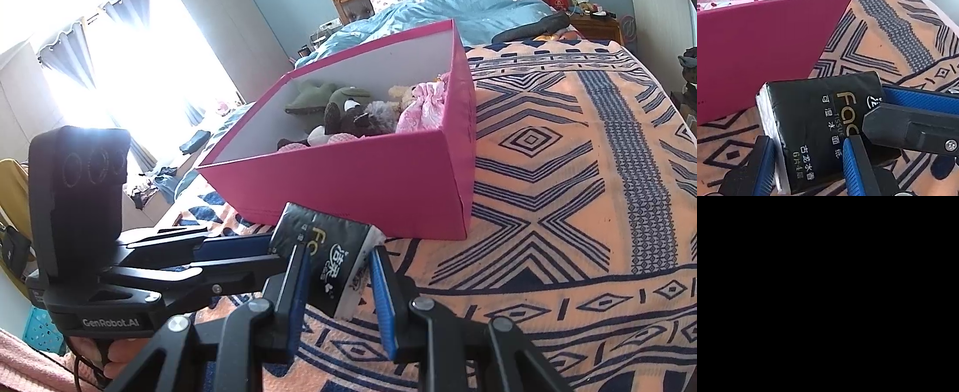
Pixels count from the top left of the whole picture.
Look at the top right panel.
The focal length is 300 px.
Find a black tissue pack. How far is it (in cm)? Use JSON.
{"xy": [824, 129], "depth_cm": 12.6}
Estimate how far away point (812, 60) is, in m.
0.230
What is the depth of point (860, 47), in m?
0.327
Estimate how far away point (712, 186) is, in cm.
17.9
